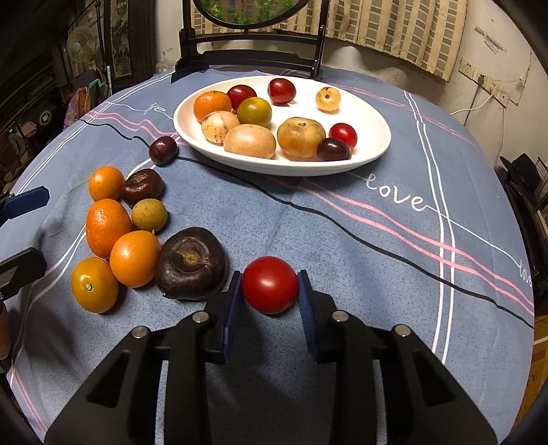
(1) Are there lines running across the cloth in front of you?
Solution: Yes, the cloth has several lines running across it.
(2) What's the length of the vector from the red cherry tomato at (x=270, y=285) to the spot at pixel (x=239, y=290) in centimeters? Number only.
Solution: 1.7
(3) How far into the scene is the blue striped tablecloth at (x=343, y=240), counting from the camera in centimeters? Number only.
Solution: 14.5
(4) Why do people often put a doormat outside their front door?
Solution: It lets people wipe dirt and water off their shoes before they come inside.
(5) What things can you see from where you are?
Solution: Assorted round fruits, a white dish, a patterned tablecloth, black gripper fingers, dark furniture and cables
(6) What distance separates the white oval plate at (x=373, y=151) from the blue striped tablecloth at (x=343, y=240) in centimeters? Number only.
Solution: 10.1
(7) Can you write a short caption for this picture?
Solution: A black gripper reaches toward a shiny round item on a table scattered with produce.
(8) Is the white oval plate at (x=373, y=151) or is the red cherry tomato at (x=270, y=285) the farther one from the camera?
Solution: white oval plate
